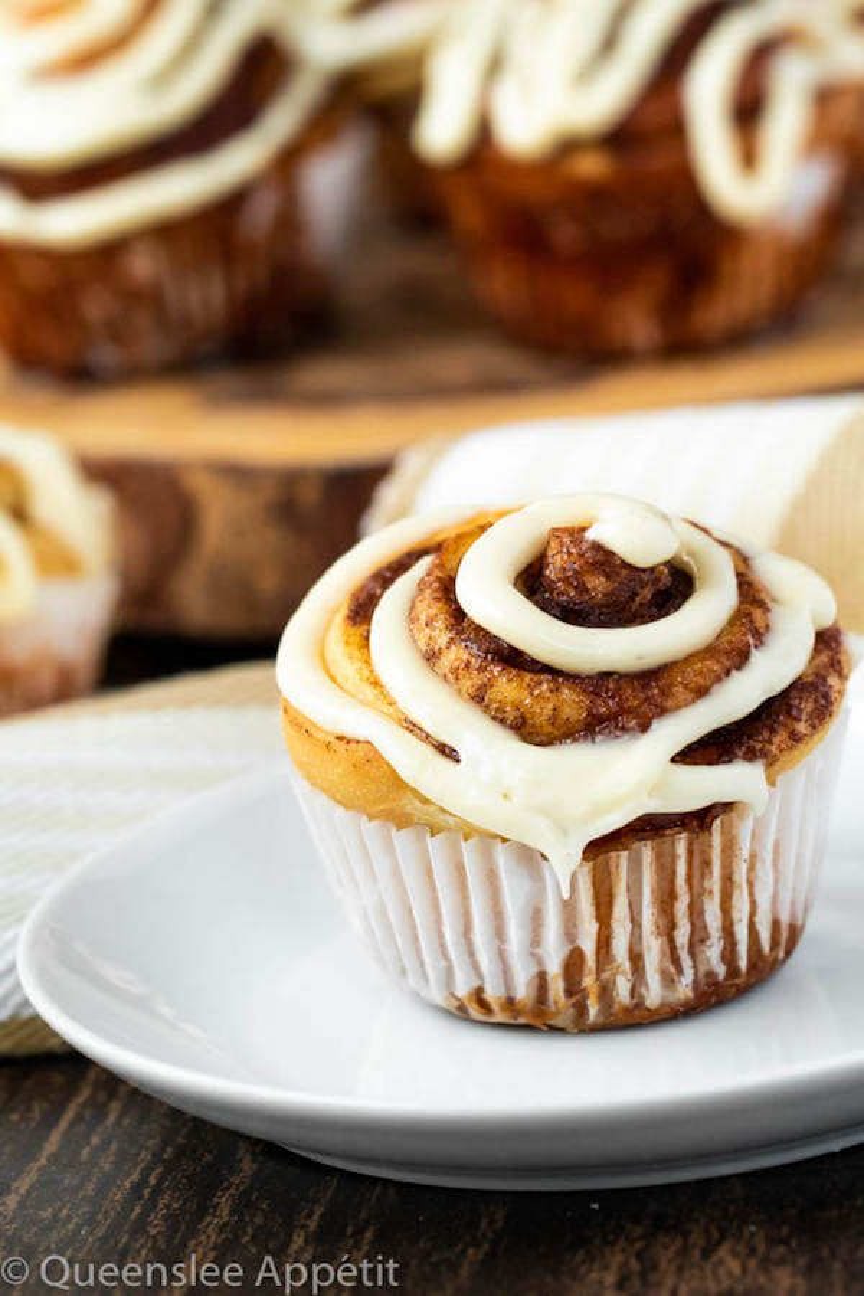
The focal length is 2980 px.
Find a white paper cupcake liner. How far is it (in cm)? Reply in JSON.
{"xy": [606, 916], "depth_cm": 38.0}
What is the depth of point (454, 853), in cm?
38.1
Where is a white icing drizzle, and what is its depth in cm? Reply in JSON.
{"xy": [493, 750], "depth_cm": 36.4}
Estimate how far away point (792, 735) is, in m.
0.375
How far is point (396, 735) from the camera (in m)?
0.372
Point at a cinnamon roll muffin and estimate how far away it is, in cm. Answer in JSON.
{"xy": [568, 755], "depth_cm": 36.4}
